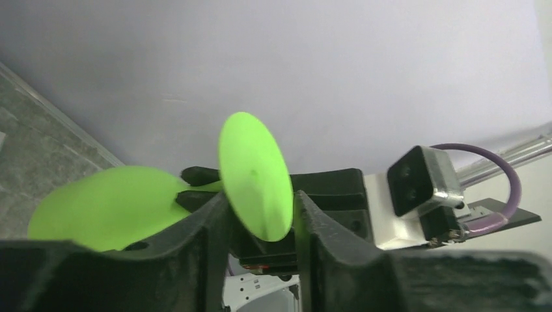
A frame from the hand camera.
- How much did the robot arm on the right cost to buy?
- I can't tell what the robot arm cost from a photo.
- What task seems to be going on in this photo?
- Robot grippers handling rounded green items
- I want to know how far the spot at pixel 108,205 is from the camera. [m] Answer in JSON.
- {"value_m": 0.178}
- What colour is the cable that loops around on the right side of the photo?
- The looping cable is purple.
